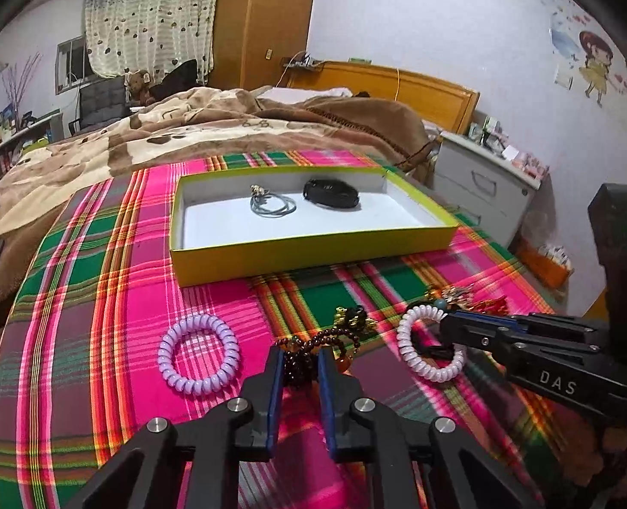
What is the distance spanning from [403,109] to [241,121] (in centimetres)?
62.1

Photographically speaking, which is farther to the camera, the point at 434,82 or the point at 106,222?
the point at 434,82

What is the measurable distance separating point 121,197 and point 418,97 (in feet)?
4.693

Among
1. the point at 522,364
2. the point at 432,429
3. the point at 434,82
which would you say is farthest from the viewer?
the point at 434,82

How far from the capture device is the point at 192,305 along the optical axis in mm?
168

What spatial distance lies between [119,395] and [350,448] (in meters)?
0.134

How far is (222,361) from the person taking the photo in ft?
0.456

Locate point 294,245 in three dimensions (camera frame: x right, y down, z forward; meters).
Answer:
(-0.014, -0.007, 0.194)

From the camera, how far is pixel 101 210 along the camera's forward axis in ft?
0.838

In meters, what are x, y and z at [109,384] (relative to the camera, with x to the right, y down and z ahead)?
(-0.122, 0.074, 0.107)

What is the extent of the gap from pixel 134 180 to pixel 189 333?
316 millimetres

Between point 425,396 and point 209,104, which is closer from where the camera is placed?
point 425,396

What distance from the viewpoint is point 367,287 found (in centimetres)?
21.0

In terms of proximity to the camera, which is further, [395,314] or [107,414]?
[395,314]

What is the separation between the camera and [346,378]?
8.7 cm

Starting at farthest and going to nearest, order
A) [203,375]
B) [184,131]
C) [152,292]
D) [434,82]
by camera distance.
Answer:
[434,82], [184,131], [152,292], [203,375]

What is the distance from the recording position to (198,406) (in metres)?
0.114

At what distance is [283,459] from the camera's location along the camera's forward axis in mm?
100

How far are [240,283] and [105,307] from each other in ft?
0.361

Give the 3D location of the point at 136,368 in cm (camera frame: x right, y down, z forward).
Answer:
(-10.7, 6.6, 12.1)

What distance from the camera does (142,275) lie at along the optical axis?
18.2cm

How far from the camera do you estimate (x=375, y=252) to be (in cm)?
23.4

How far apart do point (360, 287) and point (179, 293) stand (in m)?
0.140
